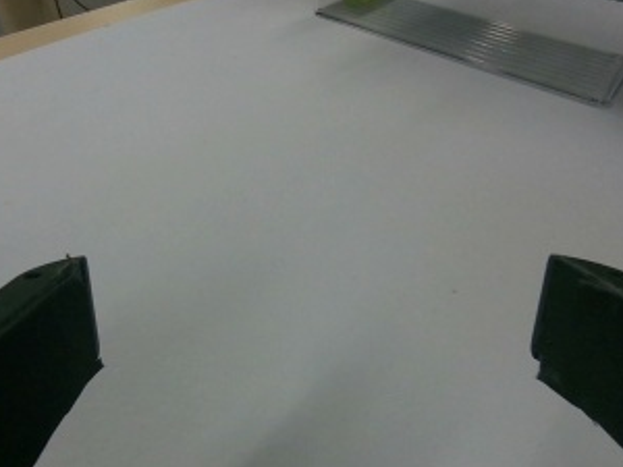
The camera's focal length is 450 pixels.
Operator: Quick one: depth of the surface at [424, 179]?
Robot: 25.9 centimetres.
Operator: What's the depth to the surface at [217, 239]?
Robot: 21.3 centimetres from the camera.
Operator: distance from camera to the surface at [150, 36]?
Robot: Its depth is about 36.7 centimetres.
Operator: For the surface at [125, 345] and the surface at [3, 138], whose distance to the camera is larger?
Robot: The surface at [3, 138], by depth.
Operator: Estimate the distance between the camera and the surface at [572, 52].
Robot: 39.1 centimetres.
Operator: depth of the surface at [104, 393]
Robot: 15.6 centimetres from the camera.
Operator: Distance, the surface at [572, 52] to the surface at [3, 138]?
Robot: Approximately 43.3 centimetres.
